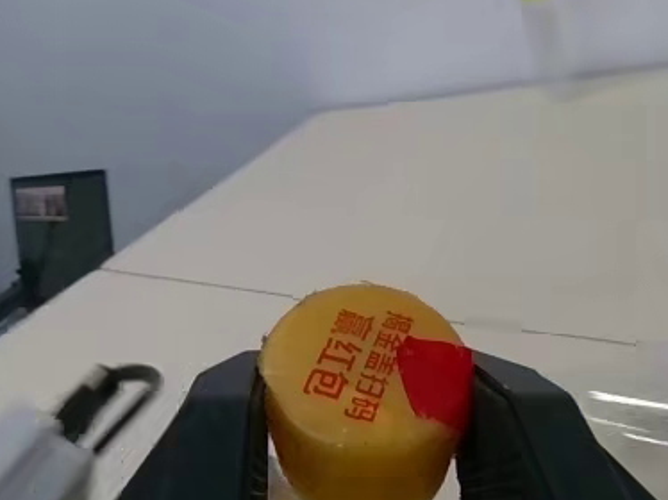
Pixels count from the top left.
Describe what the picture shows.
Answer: A black gripper holds a yellow-orange capped object with red Chinese writing and a red patch over a white surface, with a blurry white object and black loop at the left.
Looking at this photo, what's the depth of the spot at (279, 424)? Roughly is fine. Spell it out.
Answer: Nine centimetres
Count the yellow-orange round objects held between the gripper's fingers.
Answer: There is one yellow-orange round object between the fingers.
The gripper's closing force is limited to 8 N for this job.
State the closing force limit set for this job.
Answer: 8 N
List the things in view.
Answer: Yellow-orange cap, black gripper fingers, white surface, blurry white object with black loop, dark panel, pale wall
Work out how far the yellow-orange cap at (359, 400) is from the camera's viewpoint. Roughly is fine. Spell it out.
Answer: Nine centimetres
